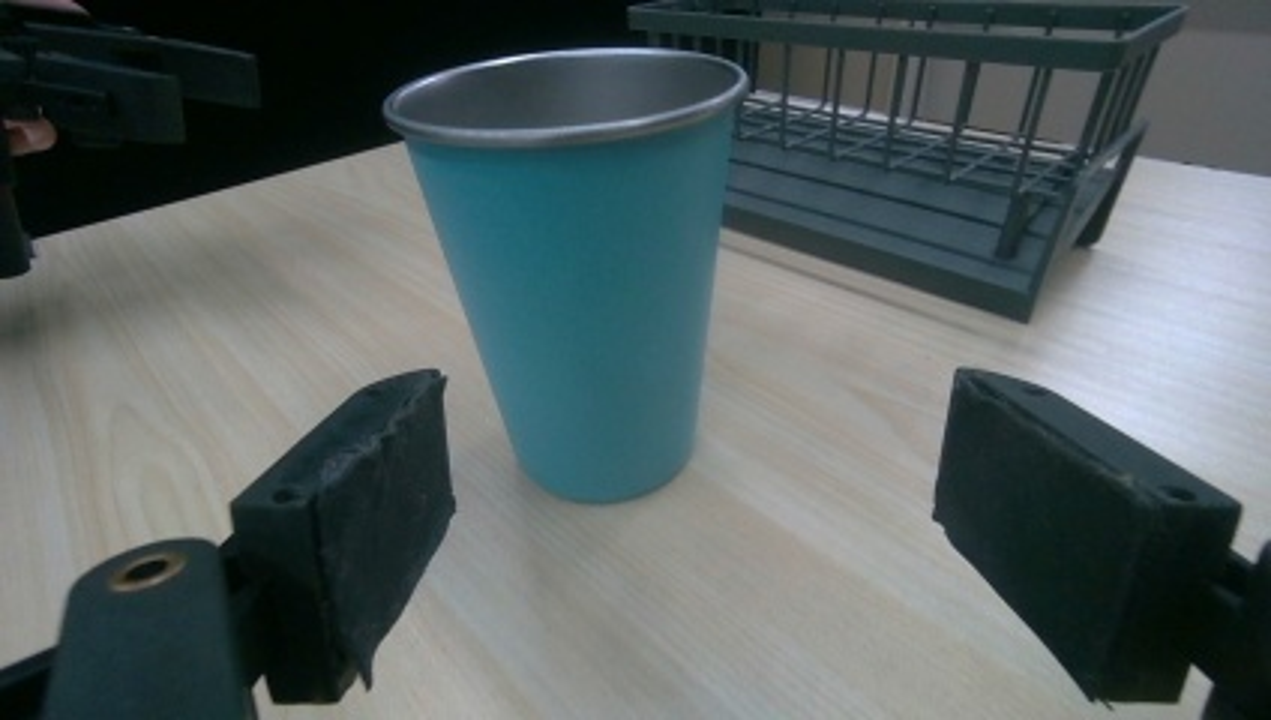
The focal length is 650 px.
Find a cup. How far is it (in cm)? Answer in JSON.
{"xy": [577, 268], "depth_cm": 14.5}
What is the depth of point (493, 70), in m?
0.18
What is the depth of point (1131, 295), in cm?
28.1
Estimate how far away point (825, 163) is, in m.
0.35
